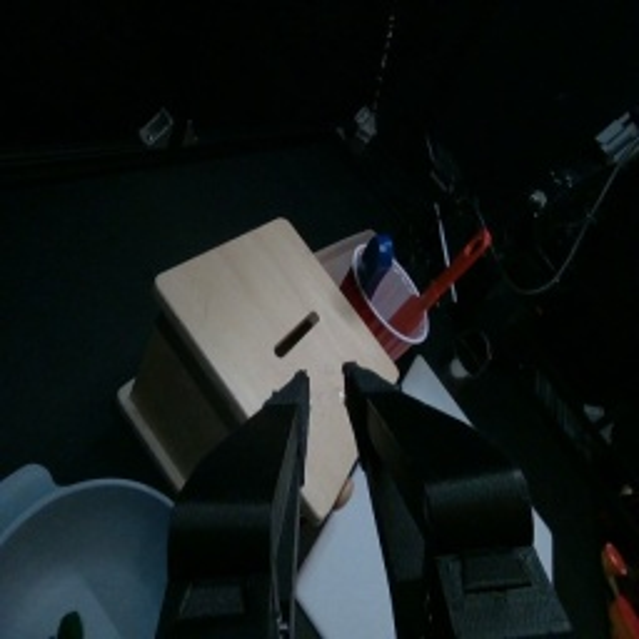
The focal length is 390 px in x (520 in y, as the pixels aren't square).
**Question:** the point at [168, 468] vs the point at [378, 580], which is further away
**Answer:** The point at [378, 580].

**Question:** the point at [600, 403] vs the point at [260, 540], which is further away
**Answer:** The point at [600, 403].

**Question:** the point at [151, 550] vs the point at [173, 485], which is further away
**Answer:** The point at [173, 485].

